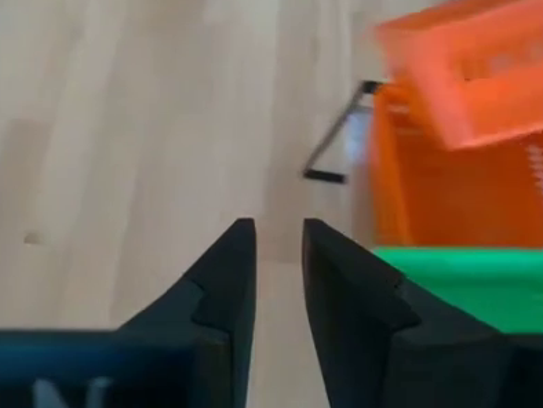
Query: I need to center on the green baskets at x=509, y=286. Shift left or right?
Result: Right.
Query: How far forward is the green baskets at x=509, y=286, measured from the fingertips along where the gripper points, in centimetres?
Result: 14.3 cm.
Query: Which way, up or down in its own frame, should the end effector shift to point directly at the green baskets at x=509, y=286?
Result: Down.
